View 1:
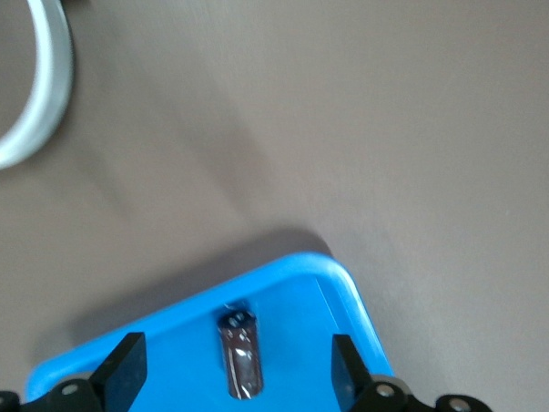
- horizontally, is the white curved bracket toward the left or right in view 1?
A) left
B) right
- A) left
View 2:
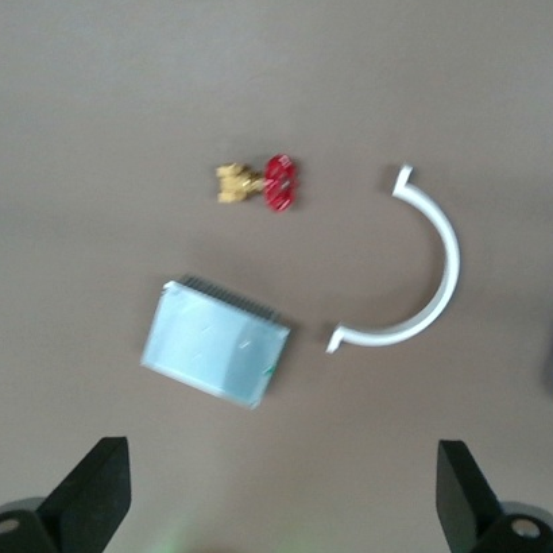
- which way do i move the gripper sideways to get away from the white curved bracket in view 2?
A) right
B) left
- B) left
